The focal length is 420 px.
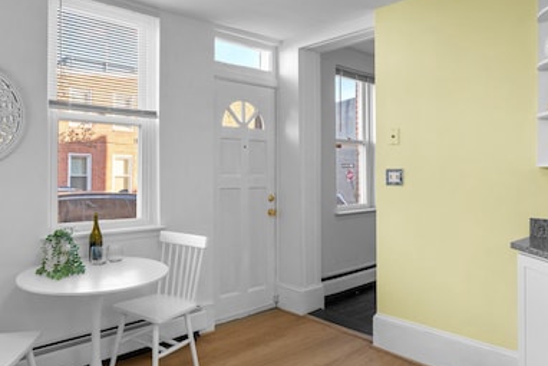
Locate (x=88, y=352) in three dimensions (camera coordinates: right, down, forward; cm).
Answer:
(-127, 115, 274)

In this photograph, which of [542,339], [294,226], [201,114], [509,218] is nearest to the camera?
[542,339]

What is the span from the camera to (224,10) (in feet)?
10.6

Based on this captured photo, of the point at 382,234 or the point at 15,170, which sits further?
the point at 382,234

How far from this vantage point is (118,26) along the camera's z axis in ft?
9.64

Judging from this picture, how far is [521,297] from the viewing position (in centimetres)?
243

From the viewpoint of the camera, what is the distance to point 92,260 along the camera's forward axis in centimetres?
256

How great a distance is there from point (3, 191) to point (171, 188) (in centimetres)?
122

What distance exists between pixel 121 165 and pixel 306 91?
1898 mm

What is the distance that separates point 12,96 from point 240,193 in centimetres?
206

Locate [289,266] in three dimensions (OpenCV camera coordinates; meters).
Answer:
(0.11, 0.79, 4.11)

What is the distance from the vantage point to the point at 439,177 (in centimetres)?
312

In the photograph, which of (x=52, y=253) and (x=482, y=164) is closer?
(x=52, y=253)

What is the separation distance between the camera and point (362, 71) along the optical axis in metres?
4.99

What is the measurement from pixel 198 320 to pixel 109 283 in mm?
1415

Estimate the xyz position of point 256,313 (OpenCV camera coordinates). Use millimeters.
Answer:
(-192, 1217, 4006)

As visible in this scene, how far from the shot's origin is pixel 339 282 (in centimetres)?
460

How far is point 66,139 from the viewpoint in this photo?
2.69 metres

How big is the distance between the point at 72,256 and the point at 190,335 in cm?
95

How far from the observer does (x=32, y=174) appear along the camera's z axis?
8.05ft

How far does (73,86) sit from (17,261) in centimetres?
120

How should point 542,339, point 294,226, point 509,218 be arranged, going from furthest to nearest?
1. point 294,226
2. point 509,218
3. point 542,339

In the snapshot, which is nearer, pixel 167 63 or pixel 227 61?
pixel 167 63
